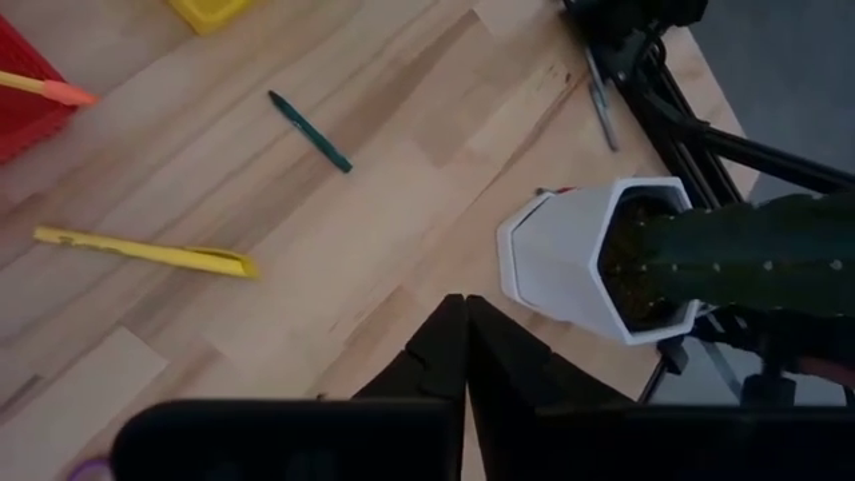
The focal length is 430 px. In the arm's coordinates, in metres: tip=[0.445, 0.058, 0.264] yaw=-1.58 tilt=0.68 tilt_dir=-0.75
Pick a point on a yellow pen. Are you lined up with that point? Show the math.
Yellow pen: pixel (218, 261)
Going straight down, the gripper lands at: (283, 308)
Error right in the image ≈ -0.049 m
Error up in the image ≈ 0.035 m
Image right, in the arm's axes = (cos(yaw), sin(yaw)) = (cos(-1.58), sin(-1.58)) = (-0.009, -1.000)
Image up, in the arm's axes = (-sin(yaw), cos(yaw)) = (1.000, -0.009)
Move = error right · image right + error up · image up = -0.049 · (-0.009, -1.000) + 0.035 · (1.000, -0.009) = (0.035, 0.049) m
Goal = tip + move = (0.445, 0.058) + (0.035, 0.049) = (0.480, 0.107) m
Distance to move = √(0.035² + 0.049²) = 0.060 m
Lined up (within 0.02 m)? 0.060 ≥ 0.02, so no
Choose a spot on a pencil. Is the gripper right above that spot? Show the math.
Pencil: pixel (339, 161)
Going straight down, the gripper lands at: (283, 308)
Error right in the image ≈ 0.040 m
Error up in the image ≈ 0.123 m
Image right, in the arm's axes = (cos(yaw), sin(yaw)) = (cos(-1.58), sin(-1.58)) = (-0.009, -1.000)
Image up, in the arm's axes = (-sin(yaw), cos(yaw)) = (1.000, -0.009)
Move = error right · image right + error up · image up = 0.040 · (-0.009, -1.000) + 0.123 · (1.000, -0.009) = (0.123, -0.041) m
Goal = tip + move = (0.445, 0.058) + (0.123, -0.041) = (0.568, 0.017) m
Distance to move = √(0.123² + (-0.041)²) = 0.130 m
Lined up (within 0.02 m)? 0.130 ≥ 0.02, so no
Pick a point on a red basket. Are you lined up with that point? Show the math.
Red basket: pixel (24, 131)
Going straight down, the gripper lands at: (283, 308)
Error right in the image ≈ -0.152 m
Error up in the image ≈ 0.099 m
Image right, in the arm's axes = (cos(yaw), sin(yaw)) = (cos(-1.58), sin(-1.58)) = (-0.009, -1.000)
Image up, in the arm's axes = (-sin(yaw), cos(yaw)) = (1.000, -0.009)
Move = error right · image right + error up · image up = -0.152 · (-0.009, -1.000) + 0.099 · (1.000, -0.009) = (0.100, 0.151) m
Goal = tip + move = (0.445, 0.058) + (0.100, 0.151) = (0.545, 0.209) m
Distance to move = √(0.100² + 0.151²) = 0.181 m
Lined up (within 0.02 m)? 0.181 ≥ 0.02, so no
